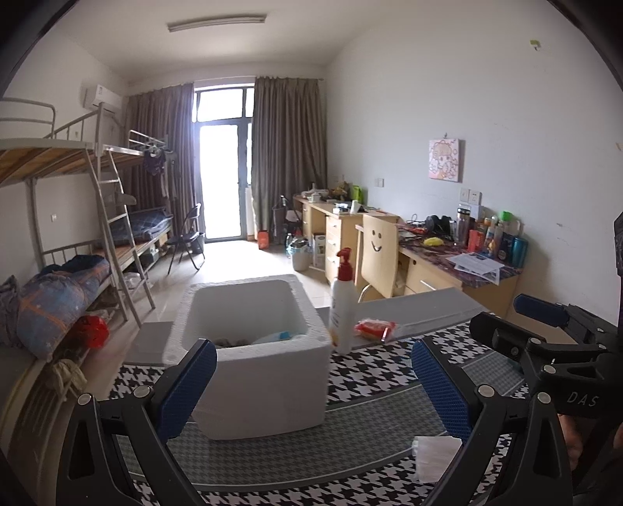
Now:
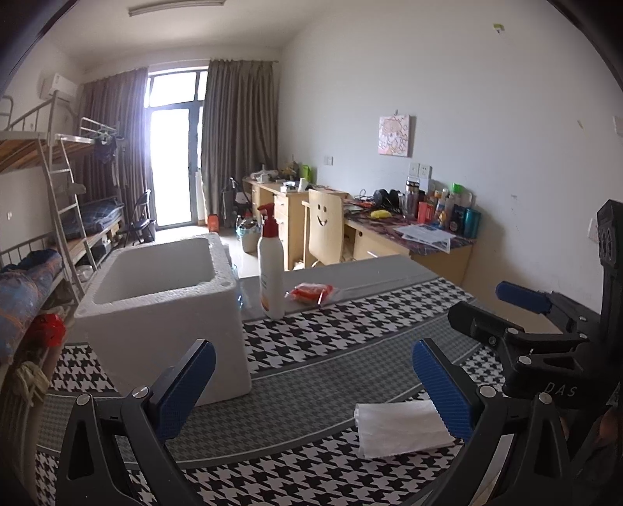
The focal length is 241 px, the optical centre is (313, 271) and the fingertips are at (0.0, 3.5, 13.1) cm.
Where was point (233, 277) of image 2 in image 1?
[327, 330]
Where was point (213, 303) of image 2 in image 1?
[310, 357]
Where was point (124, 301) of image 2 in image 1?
[220, 351]
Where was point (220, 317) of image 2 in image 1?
[313, 367]
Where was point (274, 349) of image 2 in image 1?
[342, 384]
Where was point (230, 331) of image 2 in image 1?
[319, 377]
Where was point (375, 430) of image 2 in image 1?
[430, 459]
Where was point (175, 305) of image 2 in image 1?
[274, 358]
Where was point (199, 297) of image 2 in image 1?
[299, 352]
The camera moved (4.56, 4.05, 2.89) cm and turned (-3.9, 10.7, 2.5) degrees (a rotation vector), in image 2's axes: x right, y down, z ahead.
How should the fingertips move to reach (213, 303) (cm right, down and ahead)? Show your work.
Match in image 1: (310, 357)
Lens distortion: too large to triangulate
Depth by eye ≈ 19.5 cm
Right of the camera ≈ -8.6 cm
Down from the camera ≈ 2.8 cm
Offset = (right, down, depth) - fingertips = (-8.6, 2.8, 19.5) - (0.0, 3.5, 13.1) = (-8.6, -0.7, 6.4) cm
Is that point where the fingertips would close? no
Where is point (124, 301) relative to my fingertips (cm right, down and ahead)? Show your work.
Match in image 1: (220, 351)
Lens distortion: too large to triangulate
Depth by eye ≈ 16.2 cm
Right of the camera ≈ -16.5 cm
Down from the camera ≈ 2.6 cm
Offset = (right, down, depth) - fingertips = (-16.5, 2.6, 16.2) - (0.0, 3.5, 13.1) = (-16.5, -0.9, 3.1) cm
Is that point where the fingertips would close? no
